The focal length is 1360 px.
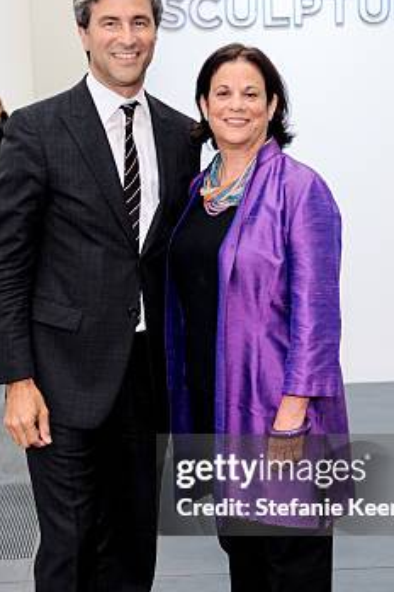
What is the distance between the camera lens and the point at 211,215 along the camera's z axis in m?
2.98

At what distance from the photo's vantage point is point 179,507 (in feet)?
13.6

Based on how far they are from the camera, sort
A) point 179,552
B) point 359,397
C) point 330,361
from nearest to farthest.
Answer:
point 330,361, point 179,552, point 359,397

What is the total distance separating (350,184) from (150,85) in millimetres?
1136

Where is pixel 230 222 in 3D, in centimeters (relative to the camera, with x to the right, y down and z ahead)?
(7, -16, 295)

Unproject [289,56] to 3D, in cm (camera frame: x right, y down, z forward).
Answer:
(47, -120, 685)

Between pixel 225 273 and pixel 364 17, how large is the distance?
167 inches

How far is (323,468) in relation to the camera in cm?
299

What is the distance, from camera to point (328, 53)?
686cm

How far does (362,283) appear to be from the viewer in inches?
276

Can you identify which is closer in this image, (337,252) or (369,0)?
(337,252)

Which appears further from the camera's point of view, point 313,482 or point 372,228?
point 372,228

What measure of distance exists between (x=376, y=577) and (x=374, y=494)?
34.8 inches

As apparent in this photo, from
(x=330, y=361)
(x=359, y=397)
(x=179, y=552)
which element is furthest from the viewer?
(x=359, y=397)

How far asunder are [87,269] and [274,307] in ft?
1.35

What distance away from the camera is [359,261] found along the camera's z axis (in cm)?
701

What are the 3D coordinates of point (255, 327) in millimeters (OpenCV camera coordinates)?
(126, 67, 2915)

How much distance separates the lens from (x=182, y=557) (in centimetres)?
451

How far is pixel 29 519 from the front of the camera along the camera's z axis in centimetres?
501

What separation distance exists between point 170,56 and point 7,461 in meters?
2.24

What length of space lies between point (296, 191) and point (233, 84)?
272 mm

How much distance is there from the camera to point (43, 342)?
2.99 meters

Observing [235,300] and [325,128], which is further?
[325,128]
